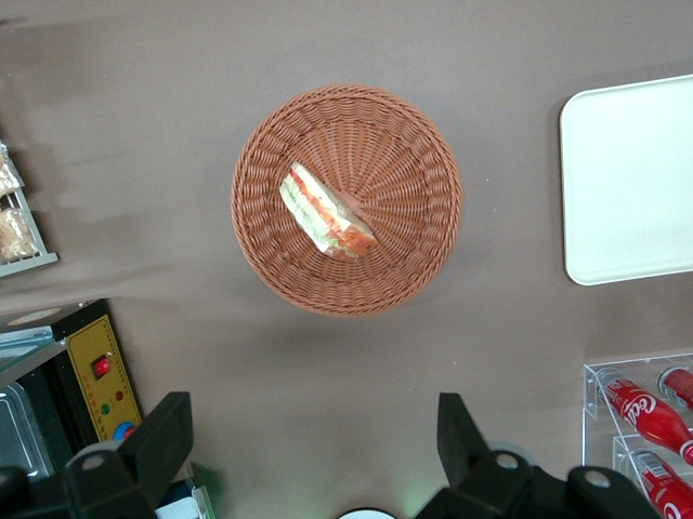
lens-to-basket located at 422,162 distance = 0.553m
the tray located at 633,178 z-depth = 0.575m
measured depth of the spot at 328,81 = 0.553m
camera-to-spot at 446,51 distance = 0.544m
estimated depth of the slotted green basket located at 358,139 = not visible
